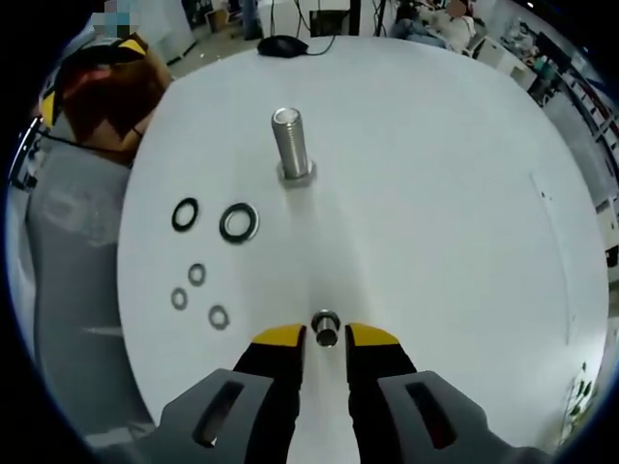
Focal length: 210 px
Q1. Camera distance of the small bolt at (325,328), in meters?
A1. approximately 0.118 meters

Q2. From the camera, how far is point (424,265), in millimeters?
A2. approximately 144 millimeters

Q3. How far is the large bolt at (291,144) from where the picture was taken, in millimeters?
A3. approximately 126 millimeters

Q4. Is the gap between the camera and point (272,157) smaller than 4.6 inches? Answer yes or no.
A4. no

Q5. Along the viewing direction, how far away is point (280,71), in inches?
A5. approximately 9.5 inches

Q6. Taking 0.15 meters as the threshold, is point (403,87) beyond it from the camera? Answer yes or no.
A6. yes

